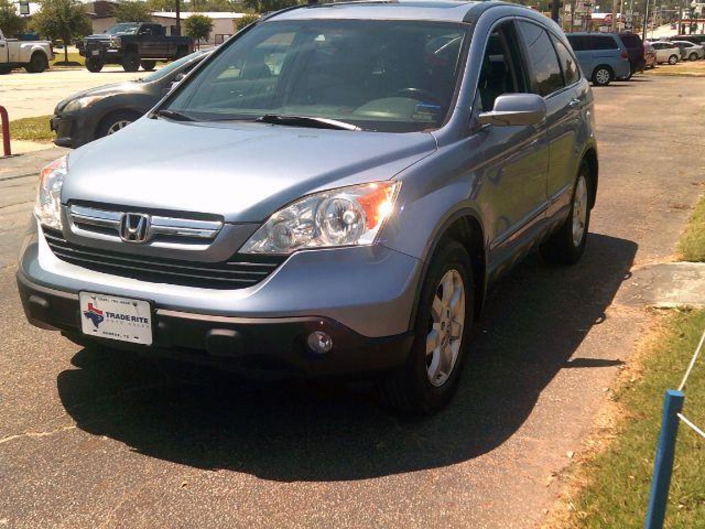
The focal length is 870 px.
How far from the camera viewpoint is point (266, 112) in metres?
4.40

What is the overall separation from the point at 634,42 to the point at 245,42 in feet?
107

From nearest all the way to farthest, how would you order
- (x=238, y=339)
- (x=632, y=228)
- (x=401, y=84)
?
(x=238, y=339)
(x=401, y=84)
(x=632, y=228)

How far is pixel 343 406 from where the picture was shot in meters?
3.97

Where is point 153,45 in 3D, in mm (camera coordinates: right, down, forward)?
(-8245, -9099, 35969)

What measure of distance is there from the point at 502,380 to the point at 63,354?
229 cm

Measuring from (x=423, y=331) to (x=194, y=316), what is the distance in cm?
94

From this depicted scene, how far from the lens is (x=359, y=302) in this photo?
10.7ft

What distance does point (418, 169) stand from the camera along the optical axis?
366cm

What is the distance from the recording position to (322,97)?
14.5 ft

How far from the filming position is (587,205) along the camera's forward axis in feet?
22.1

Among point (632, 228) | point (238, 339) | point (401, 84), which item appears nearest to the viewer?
point (238, 339)

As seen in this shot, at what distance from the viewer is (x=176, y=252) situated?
3307 mm

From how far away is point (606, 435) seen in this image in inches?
145

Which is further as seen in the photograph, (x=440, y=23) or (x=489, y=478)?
(x=440, y=23)

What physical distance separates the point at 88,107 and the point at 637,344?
8220 millimetres

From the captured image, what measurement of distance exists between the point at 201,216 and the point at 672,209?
6732mm

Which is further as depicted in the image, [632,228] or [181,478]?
[632,228]

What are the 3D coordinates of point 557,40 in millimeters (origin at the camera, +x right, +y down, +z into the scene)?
(1473, -1607, 6227)

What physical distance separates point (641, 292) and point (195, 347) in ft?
11.9

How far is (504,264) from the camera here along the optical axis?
4.70 metres

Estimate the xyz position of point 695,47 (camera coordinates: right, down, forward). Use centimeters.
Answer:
(2523, -1592, 6362)

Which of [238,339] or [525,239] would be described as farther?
[525,239]
